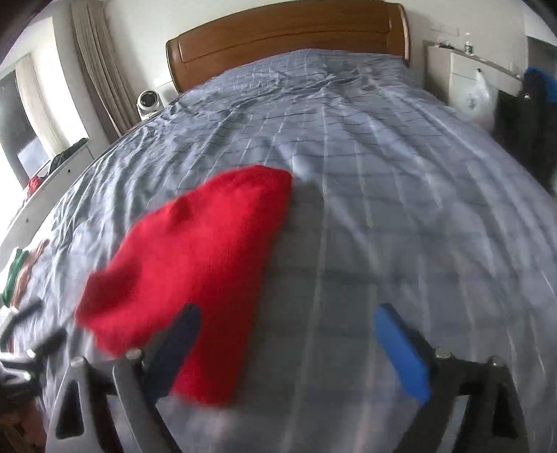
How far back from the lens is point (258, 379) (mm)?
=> 133
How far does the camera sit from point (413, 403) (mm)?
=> 98
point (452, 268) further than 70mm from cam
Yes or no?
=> yes
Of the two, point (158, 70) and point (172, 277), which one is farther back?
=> point (158, 70)
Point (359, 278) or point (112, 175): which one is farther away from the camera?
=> point (112, 175)
